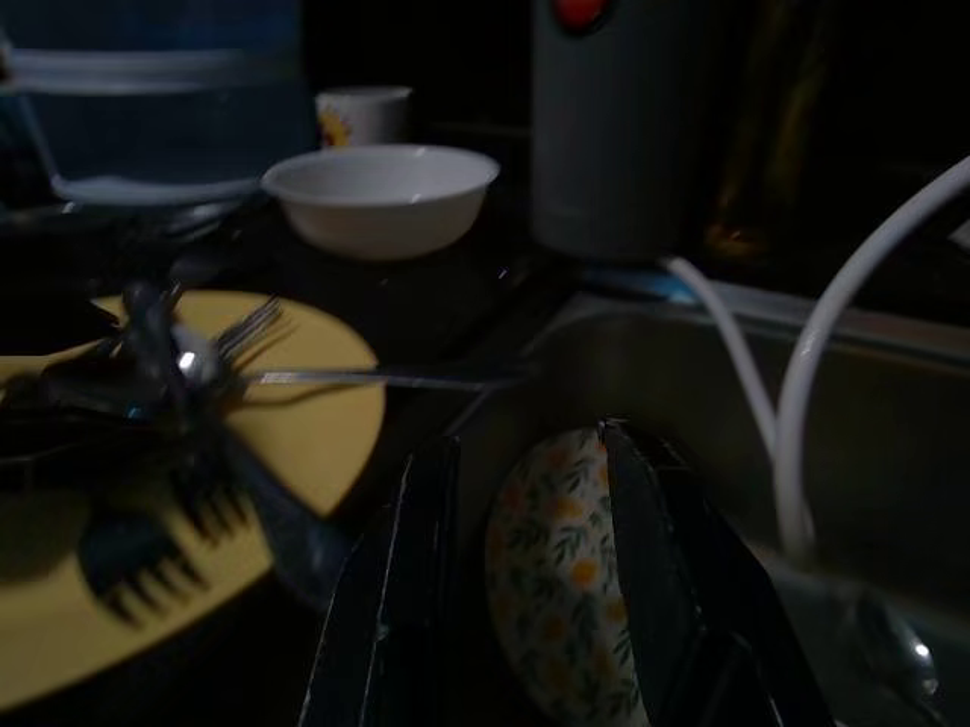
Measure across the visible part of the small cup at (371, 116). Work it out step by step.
Physical size ≈ 7.6 cm
Edges: (317, 116), (406, 116)
Apparent size = 406 − 317 = 89 px
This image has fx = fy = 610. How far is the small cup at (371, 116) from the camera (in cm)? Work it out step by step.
Depth = focal length × physical size ÷ apparent size = 610 × 7.6 ÷ 89 = 52.1 cm
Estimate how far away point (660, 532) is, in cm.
7.9
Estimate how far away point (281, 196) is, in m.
0.379
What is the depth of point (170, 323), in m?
0.259
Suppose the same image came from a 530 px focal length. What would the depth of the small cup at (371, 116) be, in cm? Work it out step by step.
Depth = focal length × physical size ÷ apparent size = 530 × 7.6 ÷ 89 = 45.3 cm
